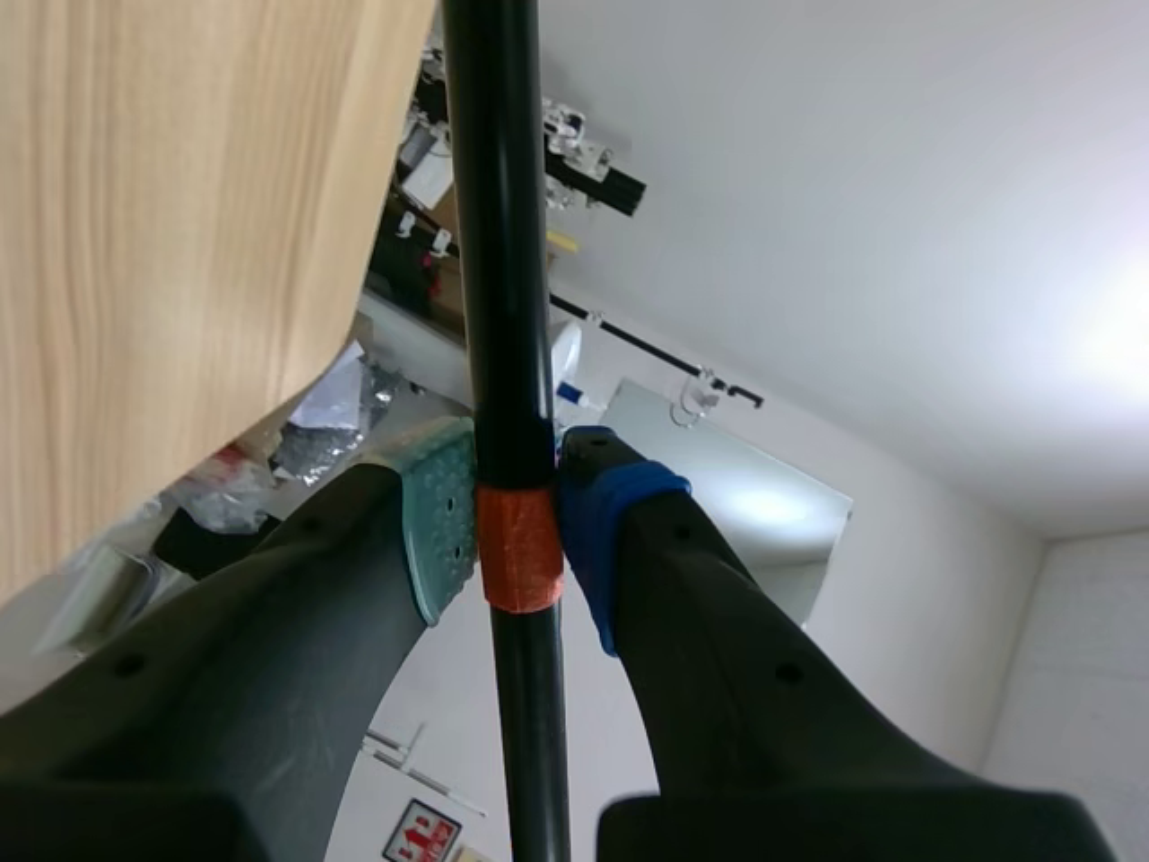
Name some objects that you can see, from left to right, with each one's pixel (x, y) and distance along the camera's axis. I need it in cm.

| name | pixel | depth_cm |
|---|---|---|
| clear plastic bag | [228, 492] | 173.6 |
| cardboard box | [259, 442] | 168.9 |
| clear plastic bag | [307, 455] | 185.5 |
| cardboard box | [447, 307] | 218.2 |

